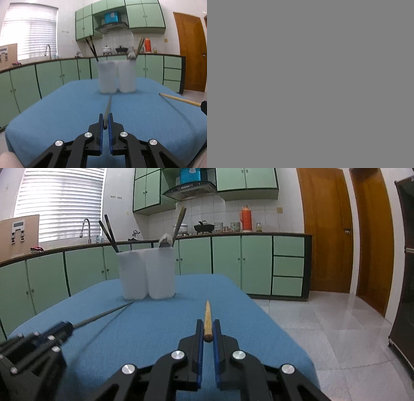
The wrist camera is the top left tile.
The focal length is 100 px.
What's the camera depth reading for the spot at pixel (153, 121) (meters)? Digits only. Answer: 0.167
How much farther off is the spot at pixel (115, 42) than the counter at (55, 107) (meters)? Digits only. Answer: 2.084
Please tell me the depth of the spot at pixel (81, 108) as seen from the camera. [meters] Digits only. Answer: 0.254
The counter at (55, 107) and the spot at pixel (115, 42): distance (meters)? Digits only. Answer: 2.443
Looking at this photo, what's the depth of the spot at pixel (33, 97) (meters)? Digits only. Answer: 1.136
